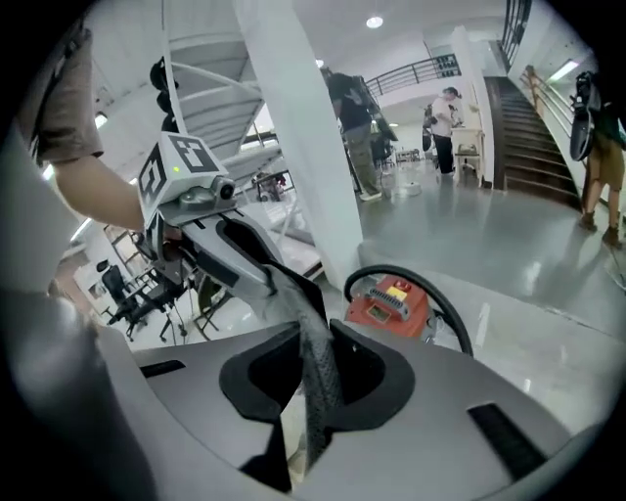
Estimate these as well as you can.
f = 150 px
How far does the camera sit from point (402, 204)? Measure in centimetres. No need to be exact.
133cm.
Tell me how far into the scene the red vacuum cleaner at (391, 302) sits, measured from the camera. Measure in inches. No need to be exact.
14in.
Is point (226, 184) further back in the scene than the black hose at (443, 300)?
No.
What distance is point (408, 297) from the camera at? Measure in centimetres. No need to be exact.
39cm.
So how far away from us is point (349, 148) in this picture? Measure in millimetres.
1394mm.
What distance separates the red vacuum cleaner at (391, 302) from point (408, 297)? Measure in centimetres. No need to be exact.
8cm.
